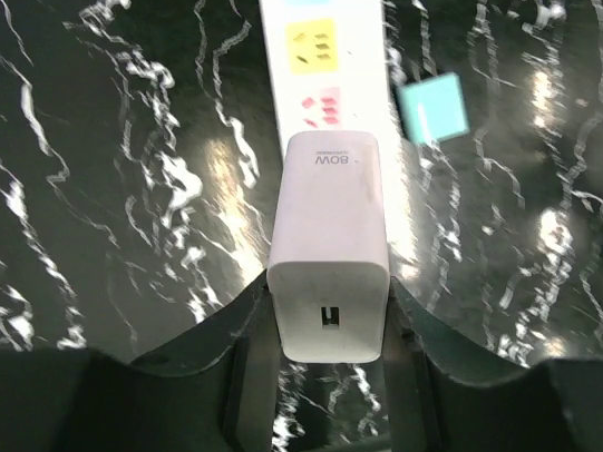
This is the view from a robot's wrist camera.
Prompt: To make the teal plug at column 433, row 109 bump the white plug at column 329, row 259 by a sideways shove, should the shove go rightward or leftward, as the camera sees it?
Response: Leftward.

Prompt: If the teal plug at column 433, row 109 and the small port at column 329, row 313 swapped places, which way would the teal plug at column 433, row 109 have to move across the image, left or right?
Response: Left.

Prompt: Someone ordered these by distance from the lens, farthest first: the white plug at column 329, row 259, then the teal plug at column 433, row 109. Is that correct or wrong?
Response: Wrong.

